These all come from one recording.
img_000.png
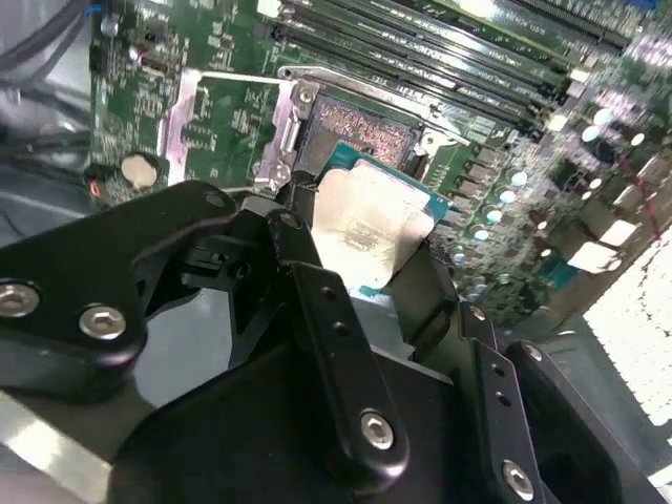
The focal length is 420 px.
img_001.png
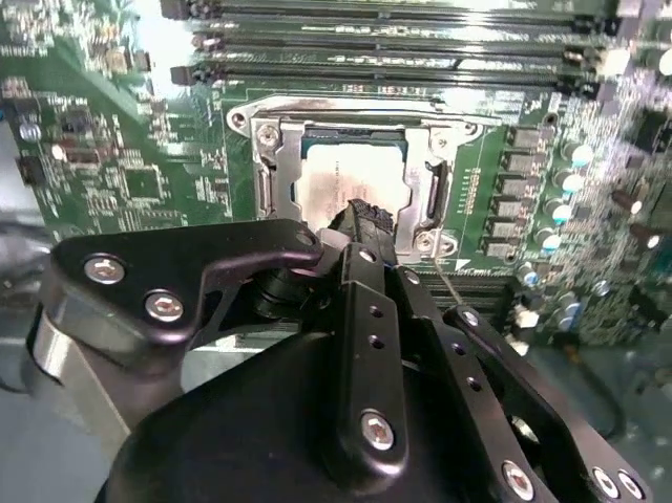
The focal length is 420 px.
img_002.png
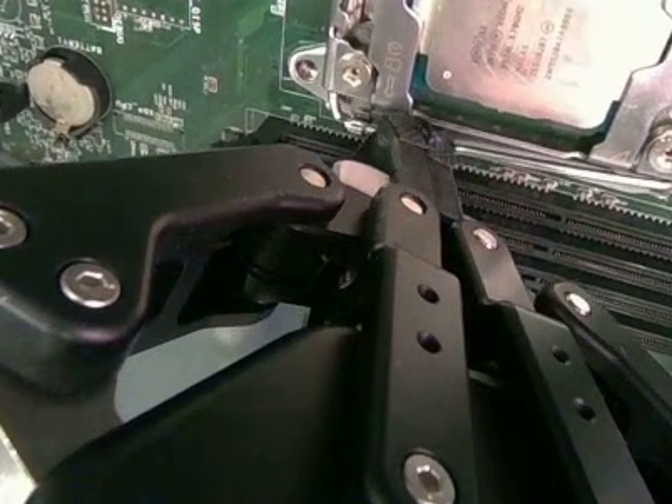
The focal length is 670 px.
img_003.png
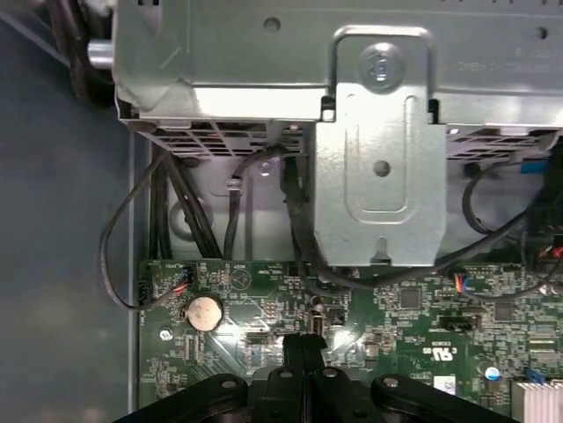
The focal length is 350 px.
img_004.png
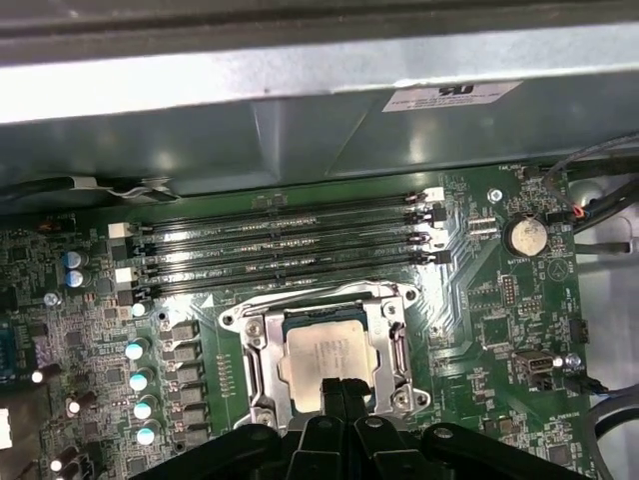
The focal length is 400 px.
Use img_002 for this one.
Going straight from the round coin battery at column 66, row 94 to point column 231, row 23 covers 5.3 cm.
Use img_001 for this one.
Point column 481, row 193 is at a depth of 18.3 cm.
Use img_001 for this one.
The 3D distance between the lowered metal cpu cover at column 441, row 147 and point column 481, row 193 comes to 3.1 cm.
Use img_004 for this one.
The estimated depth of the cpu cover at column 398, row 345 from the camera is 20.0 cm.
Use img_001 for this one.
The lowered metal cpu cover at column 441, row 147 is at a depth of 16.8 cm.
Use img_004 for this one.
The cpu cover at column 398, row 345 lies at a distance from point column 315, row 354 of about 4.3 cm.
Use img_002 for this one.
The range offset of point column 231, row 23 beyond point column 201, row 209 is 6.3 cm.
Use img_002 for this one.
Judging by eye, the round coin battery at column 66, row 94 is 17.4 cm from the camera.
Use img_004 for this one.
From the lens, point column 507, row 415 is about 21.3 cm away.
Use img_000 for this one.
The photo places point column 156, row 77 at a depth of 21.4 cm.
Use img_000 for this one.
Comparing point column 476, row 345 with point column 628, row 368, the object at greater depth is point column 628, row 368.
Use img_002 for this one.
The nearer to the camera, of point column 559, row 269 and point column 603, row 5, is point column 603, row 5.
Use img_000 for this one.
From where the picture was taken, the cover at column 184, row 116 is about 18.0 cm away.
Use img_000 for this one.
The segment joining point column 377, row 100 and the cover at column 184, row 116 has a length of 9.6 cm.
